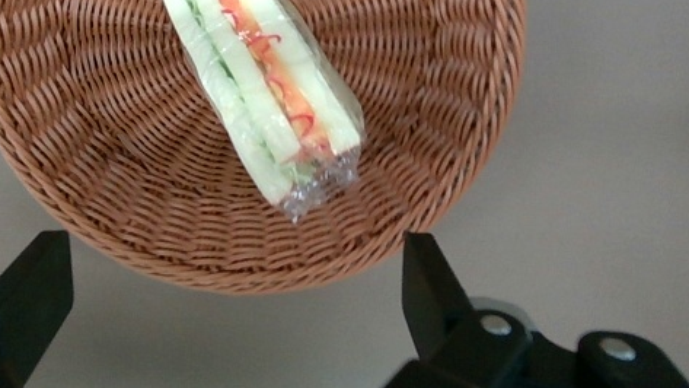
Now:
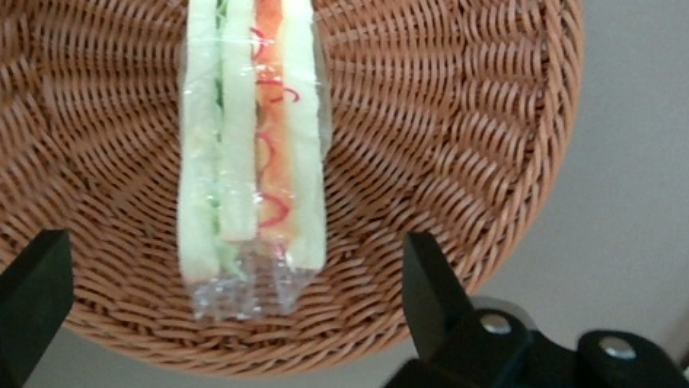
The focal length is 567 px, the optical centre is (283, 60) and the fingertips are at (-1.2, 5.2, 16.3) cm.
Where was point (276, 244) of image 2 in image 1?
[316, 146]
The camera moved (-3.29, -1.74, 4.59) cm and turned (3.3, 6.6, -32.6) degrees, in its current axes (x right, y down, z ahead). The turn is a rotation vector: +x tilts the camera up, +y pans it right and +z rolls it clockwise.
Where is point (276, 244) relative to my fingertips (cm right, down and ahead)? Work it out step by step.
In image 1: (316, 146)
Lens distortion: small
Without the rotation = (316, 146) rotated by (-3.3, -6.6, 32.6) degrees = (193, 165)
Disparity in x = 193 − 276 = -83 px
Pixels from centre = 193 − 283 = -90 px
Depth = (focal length × move right − pixels from centre × move ahead) ÷ disparity = (567 × (-3.29) − (-90) × 4.59) ÷ (-83) = (-1865.43 − (-413.1)) ÷ (-83) = -1452.33 ÷ (-83) = 17.5 cm
Right of the camera = (x − centre x) × depth ÷ focal length = (276 − 283) × 17.5 ÷ 567 = -0.2 cm
Down from the camera = (y − centre y) × depth ÷ focal length = (244 − 60) × 17.5 ÷ 567 = 5.7 cm
Offset = (right, down, depth) − fingertips = (-0.2, 5.7, 17.5) − (-1.2, 5.2, 16.3) = (1.0, 0.5, 1.2) cm
Between the fingers? maybe
